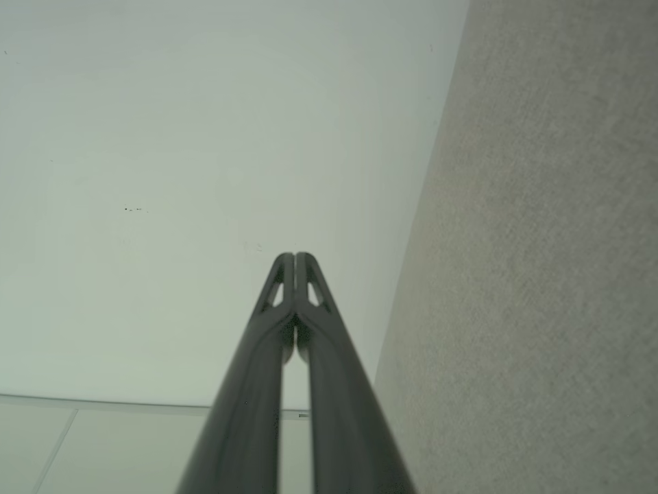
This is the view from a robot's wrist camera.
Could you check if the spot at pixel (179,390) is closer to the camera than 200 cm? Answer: Yes
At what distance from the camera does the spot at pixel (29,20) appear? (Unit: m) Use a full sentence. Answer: The camera sees the spot at pixel (29,20) at a depth of 0.445 m.
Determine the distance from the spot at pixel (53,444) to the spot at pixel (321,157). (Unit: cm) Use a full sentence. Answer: A string stretched from the spot at pixel (53,444) to the spot at pixel (321,157) would measure 100.2 cm.
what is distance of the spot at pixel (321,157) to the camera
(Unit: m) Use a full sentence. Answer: In camera coordinates, the spot at pixel (321,157) has a depth of 0.593 m.
